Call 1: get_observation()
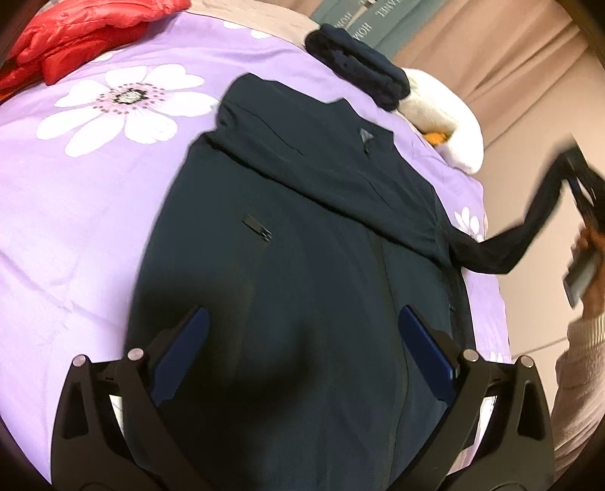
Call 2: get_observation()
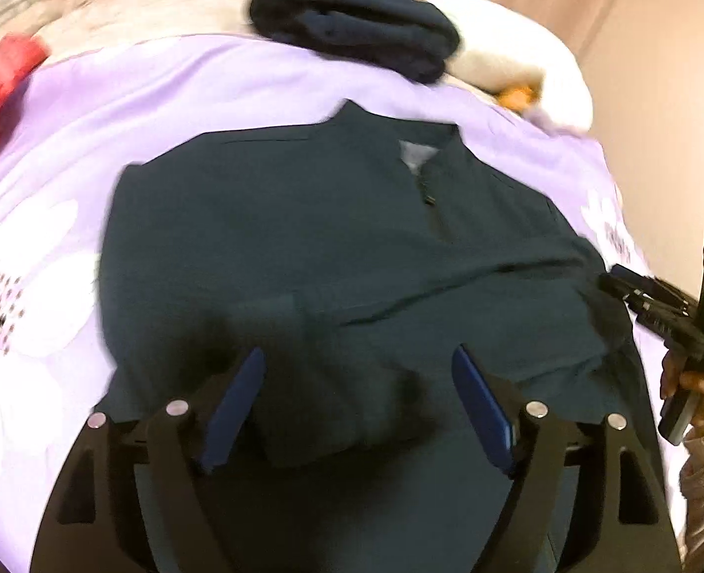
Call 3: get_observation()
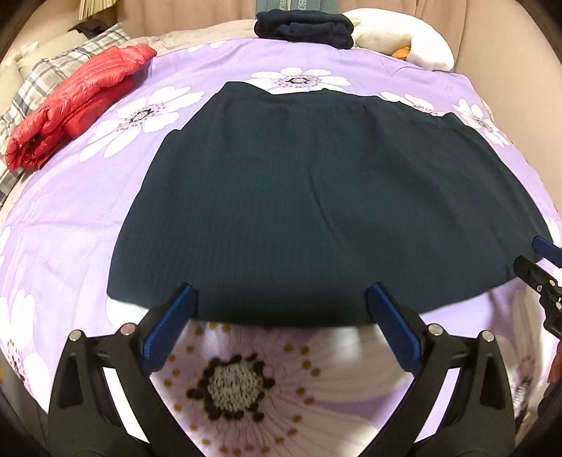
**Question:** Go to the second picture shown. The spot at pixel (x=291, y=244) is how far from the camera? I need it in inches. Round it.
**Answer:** 8 in

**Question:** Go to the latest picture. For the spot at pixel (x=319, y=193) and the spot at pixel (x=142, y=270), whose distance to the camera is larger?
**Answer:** the spot at pixel (x=319, y=193)

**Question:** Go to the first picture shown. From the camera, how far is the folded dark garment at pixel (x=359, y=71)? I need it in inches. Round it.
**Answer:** 18 in

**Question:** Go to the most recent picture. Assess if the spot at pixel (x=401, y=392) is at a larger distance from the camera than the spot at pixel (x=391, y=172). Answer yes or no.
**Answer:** no

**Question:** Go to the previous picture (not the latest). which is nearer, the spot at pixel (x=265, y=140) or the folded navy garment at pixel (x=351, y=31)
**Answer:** the spot at pixel (x=265, y=140)

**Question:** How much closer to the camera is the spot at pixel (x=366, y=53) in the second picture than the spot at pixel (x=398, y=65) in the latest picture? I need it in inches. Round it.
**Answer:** 6 in

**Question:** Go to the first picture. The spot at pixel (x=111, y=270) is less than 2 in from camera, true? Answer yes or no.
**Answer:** no

